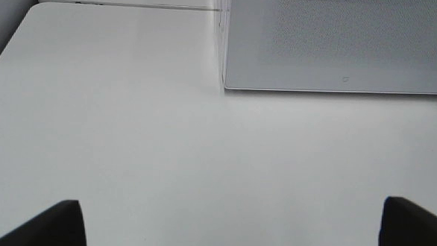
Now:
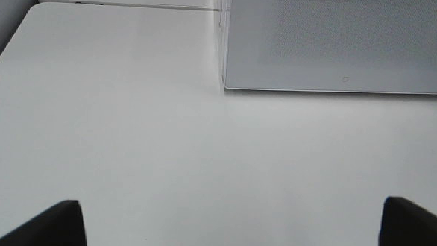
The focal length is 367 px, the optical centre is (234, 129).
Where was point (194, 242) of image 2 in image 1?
[193, 243]
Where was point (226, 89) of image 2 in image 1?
[226, 89]
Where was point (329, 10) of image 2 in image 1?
[329, 10]
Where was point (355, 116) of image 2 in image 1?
[355, 116]
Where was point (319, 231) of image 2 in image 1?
[319, 231]
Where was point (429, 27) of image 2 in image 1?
[430, 27]
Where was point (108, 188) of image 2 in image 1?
[108, 188]
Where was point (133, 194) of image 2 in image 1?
[132, 194]
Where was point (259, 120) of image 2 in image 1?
[259, 120]
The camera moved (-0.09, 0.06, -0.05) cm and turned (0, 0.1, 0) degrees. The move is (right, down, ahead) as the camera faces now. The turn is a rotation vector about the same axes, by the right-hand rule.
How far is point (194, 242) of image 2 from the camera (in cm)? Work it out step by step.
Match in image 1: (193, 243)
Lens distortion: small
Without the rotation = (193, 243) rotated by (0, -0.1, 0) degrees = (192, 243)
Shift in x = 192 - 194 = -2 px, too small to triangulate
Depth by eye ≈ 38.7 cm
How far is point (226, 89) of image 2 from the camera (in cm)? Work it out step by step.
Match in image 1: (226, 89)
Lens distortion: small
Without the rotation = (226, 89) rotated by (0, -0.1, 0) degrees = (225, 89)
Shift in x = 225 - 226 = -1 px, too small to triangulate
Depth by eye ≈ 54.8 cm
